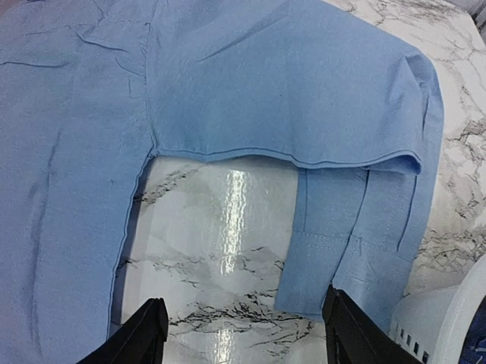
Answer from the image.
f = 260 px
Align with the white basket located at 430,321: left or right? right
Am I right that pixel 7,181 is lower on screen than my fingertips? no
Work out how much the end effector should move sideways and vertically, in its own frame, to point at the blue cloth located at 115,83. 0.110 meters to the left / 0.074 meters up
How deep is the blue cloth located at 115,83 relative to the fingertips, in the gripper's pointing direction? 0.166 meters
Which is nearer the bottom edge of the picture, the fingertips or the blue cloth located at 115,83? the fingertips
